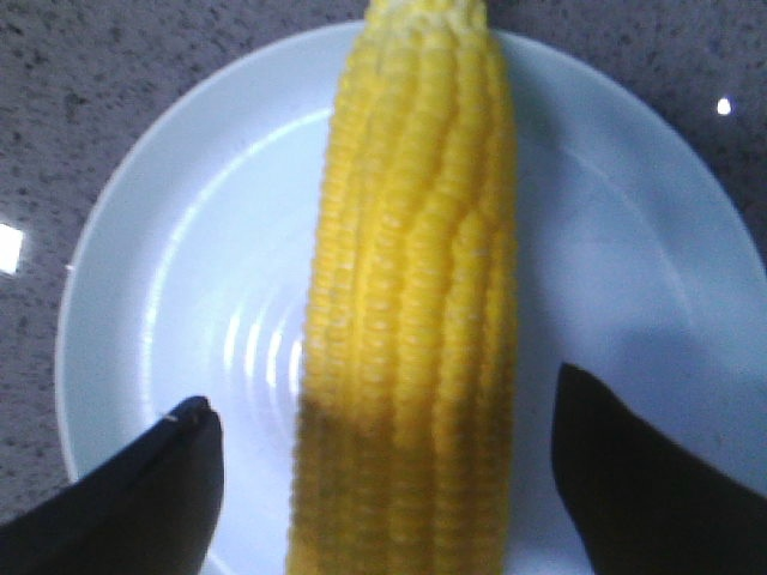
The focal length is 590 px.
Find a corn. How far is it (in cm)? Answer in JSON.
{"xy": [403, 448], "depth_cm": 11.6}
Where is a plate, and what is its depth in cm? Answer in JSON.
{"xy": [642, 292], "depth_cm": 14.8}
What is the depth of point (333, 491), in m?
0.121
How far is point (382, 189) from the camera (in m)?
0.119
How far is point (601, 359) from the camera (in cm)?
15.2
